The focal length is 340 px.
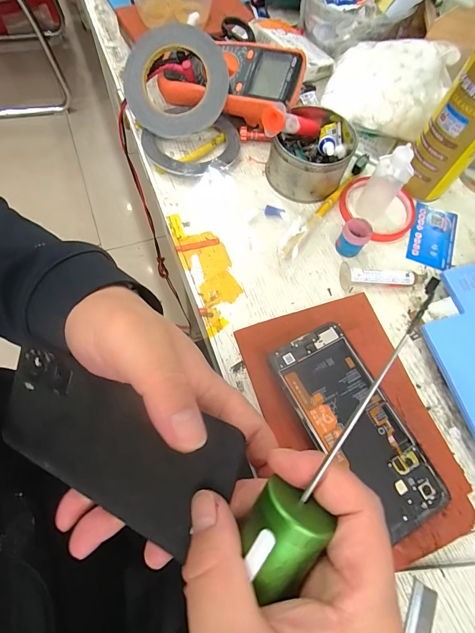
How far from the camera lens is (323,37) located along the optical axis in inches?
19.72

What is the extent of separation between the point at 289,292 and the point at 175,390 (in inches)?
9.39

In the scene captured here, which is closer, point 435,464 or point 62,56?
point 435,464

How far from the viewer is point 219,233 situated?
386 millimetres

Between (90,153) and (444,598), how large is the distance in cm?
169.1

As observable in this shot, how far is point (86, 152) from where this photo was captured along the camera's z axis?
4.801 ft

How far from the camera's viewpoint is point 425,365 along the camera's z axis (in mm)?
345

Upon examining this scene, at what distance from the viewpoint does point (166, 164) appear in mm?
411

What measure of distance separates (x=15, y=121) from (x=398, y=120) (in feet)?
5.63

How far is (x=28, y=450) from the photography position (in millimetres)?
215

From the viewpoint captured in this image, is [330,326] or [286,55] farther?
[286,55]

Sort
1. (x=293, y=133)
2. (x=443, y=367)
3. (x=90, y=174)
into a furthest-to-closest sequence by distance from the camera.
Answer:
(x=90, y=174) → (x=293, y=133) → (x=443, y=367)

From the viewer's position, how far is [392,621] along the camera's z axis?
12.5 centimetres

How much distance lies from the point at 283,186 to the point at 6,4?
210.9cm

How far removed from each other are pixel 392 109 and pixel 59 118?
1605mm

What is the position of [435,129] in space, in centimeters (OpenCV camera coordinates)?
(21.1, -19.9, 36.3)

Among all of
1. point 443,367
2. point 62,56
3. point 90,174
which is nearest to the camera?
point 443,367

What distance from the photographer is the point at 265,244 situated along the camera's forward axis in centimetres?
38.2

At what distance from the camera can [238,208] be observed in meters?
0.40

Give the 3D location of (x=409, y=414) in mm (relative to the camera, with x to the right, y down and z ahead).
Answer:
(147, 84, 291)

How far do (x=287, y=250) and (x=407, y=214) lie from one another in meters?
0.17

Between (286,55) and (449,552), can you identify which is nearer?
(449,552)

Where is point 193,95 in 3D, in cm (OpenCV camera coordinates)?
(-5.7, -28.5, 44.0)
